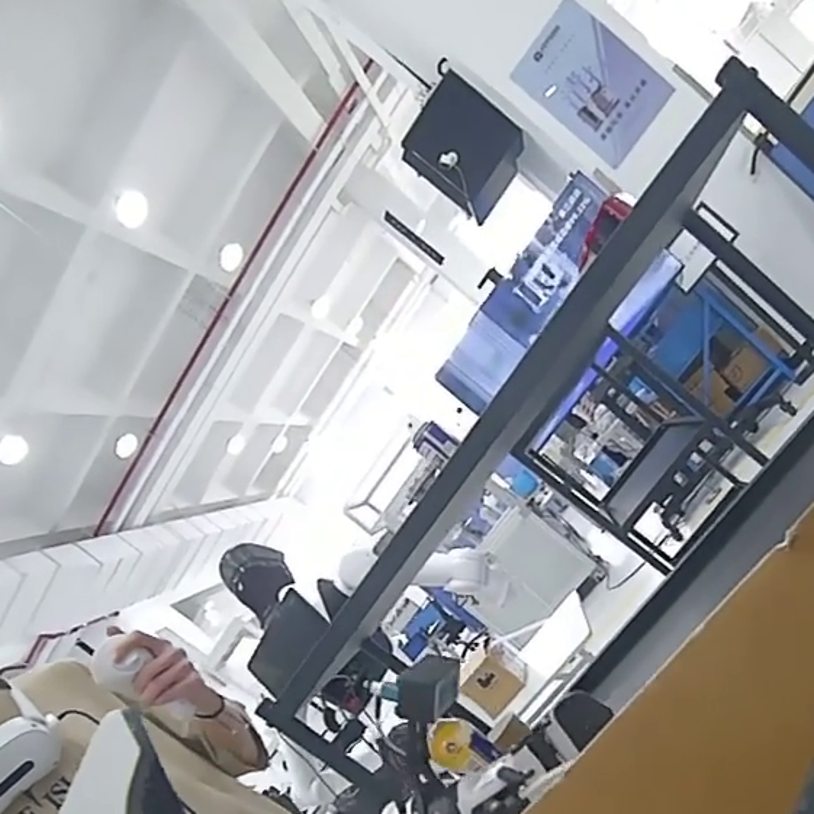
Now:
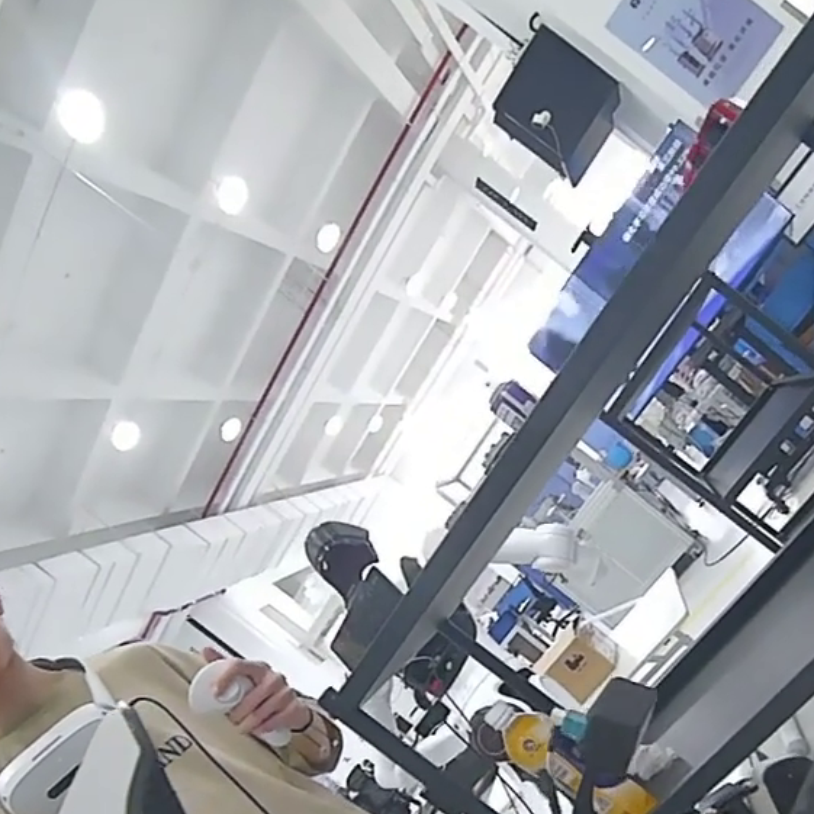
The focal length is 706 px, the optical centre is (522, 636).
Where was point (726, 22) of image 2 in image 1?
[622, 81]
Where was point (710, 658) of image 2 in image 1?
[607, 673]
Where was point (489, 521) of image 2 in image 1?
[412, 552]
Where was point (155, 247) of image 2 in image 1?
[49, 258]
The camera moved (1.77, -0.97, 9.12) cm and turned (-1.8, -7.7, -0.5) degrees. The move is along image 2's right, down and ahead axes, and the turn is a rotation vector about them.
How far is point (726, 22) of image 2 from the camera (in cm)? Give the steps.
In image 1: (622, 81)
Lens distortion: too large to triangulate
Estimated depth ≈ 290.3 cm
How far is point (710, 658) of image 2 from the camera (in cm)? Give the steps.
In image 1: (607, 673)
Lens distortion: small
Without the rotation = (607, 673) rotated by (1.8, 7.7, 0.5) degrees = (705, 653)
Shift in x = 705 - 710 = -5 px, too small to triangulate
Estimated depth ≈ 90.5 cm
